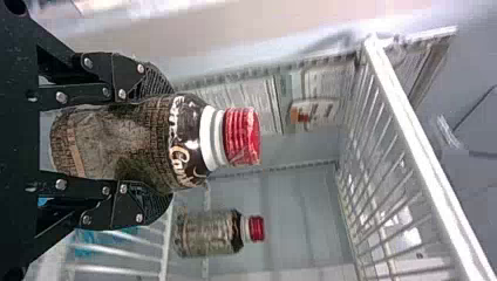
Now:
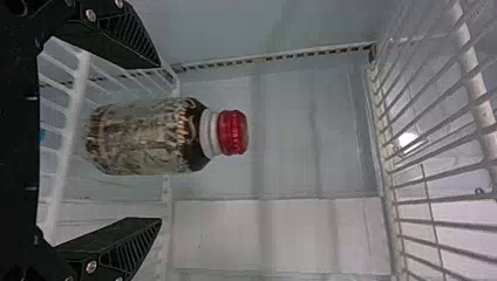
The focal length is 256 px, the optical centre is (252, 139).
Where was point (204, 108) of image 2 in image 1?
[240, 215]
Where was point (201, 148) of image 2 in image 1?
[241, 239]
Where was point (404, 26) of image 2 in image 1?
[347, 160]
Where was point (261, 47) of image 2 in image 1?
[266, 164]
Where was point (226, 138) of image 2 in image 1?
[254, 233]
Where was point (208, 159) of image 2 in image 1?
[242, 246]
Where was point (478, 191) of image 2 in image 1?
[418, 255]
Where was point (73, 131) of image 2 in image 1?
[169, 233]
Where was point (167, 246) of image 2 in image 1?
out of view
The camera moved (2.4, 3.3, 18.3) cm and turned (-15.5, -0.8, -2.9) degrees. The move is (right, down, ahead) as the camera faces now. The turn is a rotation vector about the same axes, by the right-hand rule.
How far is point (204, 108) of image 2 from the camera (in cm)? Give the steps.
In image 1: (240, 215)
Lens distortion: small
Without the rotation = (240, 215) rotated by (15.5, 0.8, 2.9) degrees = (242, 143)
Shift in x = 242 - 204 = 38 px
Pixels from centre = 242 - 252 = -10 px
Depth = (focal length · move right - pixels from centre · move ahead) / shift = (256 · 2.4 - (-10) · 18.3) / 38 = (614.4 - (-183)) / 38 = 797.4 / 38 = 21.0 cm
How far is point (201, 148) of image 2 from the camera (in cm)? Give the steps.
In image 1: (241, 239)
Lens distortion: small
Without the rotation = (241, 239) rotated by (15.5, 0.8, 2.9) degrees = (242, 165)
Shift in x = 242 - 201 = 41 px
Pixels from centre = 242 - 252 = -10 px
Depth = (focal length · move right - pixels from centre · move ahead) / shift = (256 · 2.4 - (-10) · 18.3) / 41 = (614.4 - (-183)) / 41 = 797.4 / 41 = 19.4 cm
